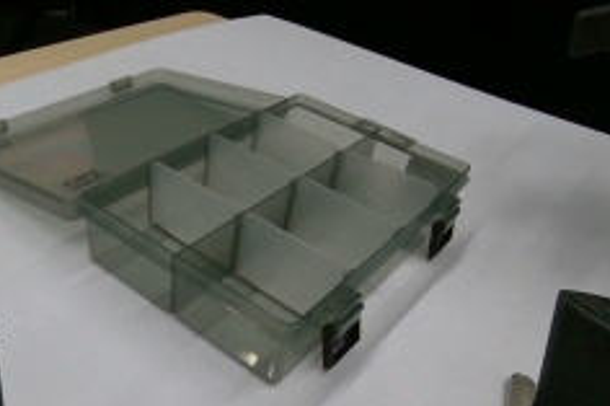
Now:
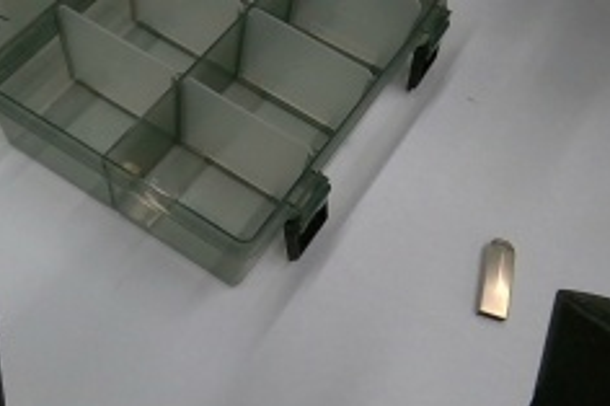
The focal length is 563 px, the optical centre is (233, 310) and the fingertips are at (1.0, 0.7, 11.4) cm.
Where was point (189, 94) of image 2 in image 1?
[248, 226]
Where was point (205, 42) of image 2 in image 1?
[262, 196]
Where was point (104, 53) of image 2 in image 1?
[182, 196]
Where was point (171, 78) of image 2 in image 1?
[235, 213]
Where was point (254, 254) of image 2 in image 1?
[294, 356]
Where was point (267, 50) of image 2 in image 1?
[312, 210]
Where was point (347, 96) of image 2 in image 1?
[377, 240]
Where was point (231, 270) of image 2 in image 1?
[271, 364]
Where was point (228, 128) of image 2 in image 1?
[277, 252]
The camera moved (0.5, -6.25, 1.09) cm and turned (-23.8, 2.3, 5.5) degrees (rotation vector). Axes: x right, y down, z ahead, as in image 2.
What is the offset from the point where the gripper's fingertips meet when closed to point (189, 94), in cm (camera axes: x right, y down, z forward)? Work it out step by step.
Same point in image 1: (248, 226)
Lens distortion: small
Corrected for the turn = (248, 226) rotated by (23.8, -2.3, -5.5) degrees = (204, -45)
Parallax in y = -45 - 94 = -139 px
Pixels from centre = -45 - 310 = -355 px
Depth = (focal length * move down - pixels from centre * move ahead) / parallax = (563 * (-6.25) - (-355) * 1.09) / (-139) = (-3518.75 - (-386.95)) / (-139) = -3131.8 / (-139) = 22.5 cm
Right of the camera = (x - centre x) * depth / focal length = (189 - 233) * 22.5 / 563 = -1.8 cm
Down from the camera = (y - centre y) * depth / focal length = (94 - 310) * 22.5 / 563 = -8.6 cm
Offset = (right, down, depth) - fingertips = (-1.8, -8.6, 22.5) - (1.0, 0.7, 11.4) = (-2.8, -9.3, 11.1) cm
Is that point where the fingertips would close? no
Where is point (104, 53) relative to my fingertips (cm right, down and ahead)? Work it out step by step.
Same point in image 1: (182, 196)
Lens distortion: small
Corrected for the turn = (182, 196) rotated by (23.8, -2.3, -5.5) degrees = (121, -81)
Parallax in y = -81 - 53 = -134 px
Pixels from centre = -81 - 310 = -391 px
Depth = (focal length * move down - pixels from centre * move ahead) / parallax = (563 * (-6.25) - (-391) * 1.09) / (-134) = (-3518.75 - (-426.19)) / (-134) = -3092.56 / (-134) = 23.1 cm
Right of the camera ≈ -5.3 cm
Down from the camera ≈ -10.7 cm
Offset = (right, down, depth) - fingertips = (-5.3, -10.7, 23.1) - (1.0, 0.7, 11.4) = (-6.3, -11.4, 11.7) cm
Is that point where the fingertips would close? no
